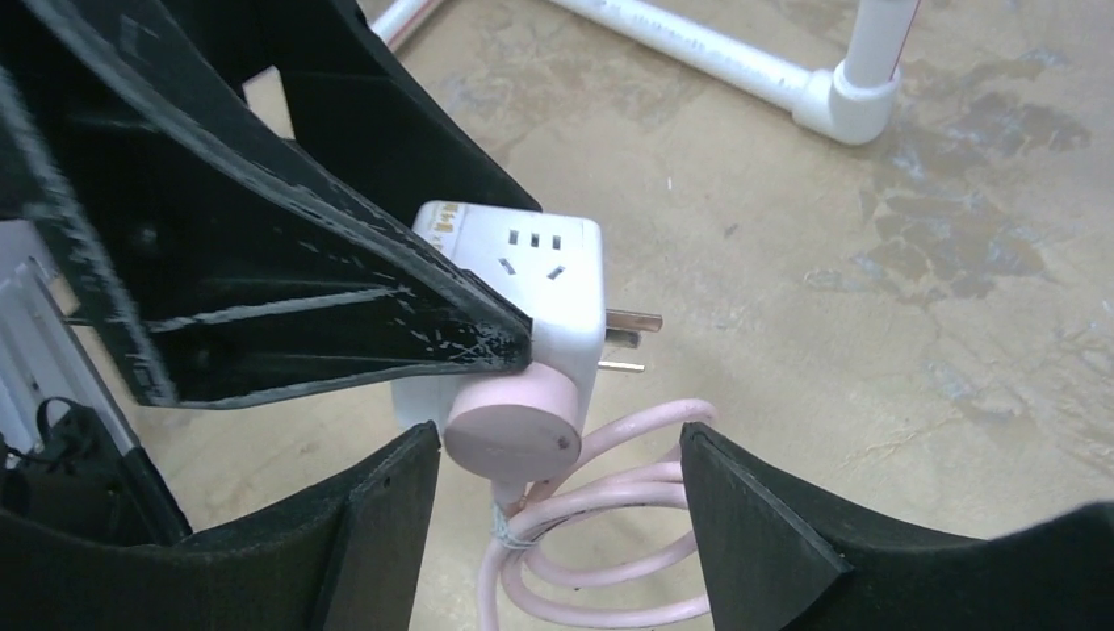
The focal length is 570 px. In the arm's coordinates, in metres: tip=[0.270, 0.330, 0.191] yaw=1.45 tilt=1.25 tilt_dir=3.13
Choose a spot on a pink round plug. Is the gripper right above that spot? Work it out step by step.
Pink round plug: at (512, 437)
Where the gripper would land: (560, 424)
Gap right in the picture ~ -0.011 m
Gap up in the picture ~ -0.004 m
Picture right, in the arm's axes = (cos(yaw), sin(yaw)) = (cos(1.45), sin(1.45)) = (0.121, 0.993)
Picture up, in the arm's axes = (-sin(yaw), cos(yaw)) = (-0.993, 0.121)
Move = gap right * picture right + gap up * picture up = -0.011 * (0.121, 0.993) + (-0.004) * (-0.993, 0.121) = (0.003, -0.011) m
Goal = tip + move = (0.270, 0.330) + (0.003, -0.011) = (0.273, 0.319) m
Distance to move = sqrt(0.003**2 + (-0.011)**2) = 0.011 m
Lined up (within 0.02 m)? 0.011 < 0.02, so yes
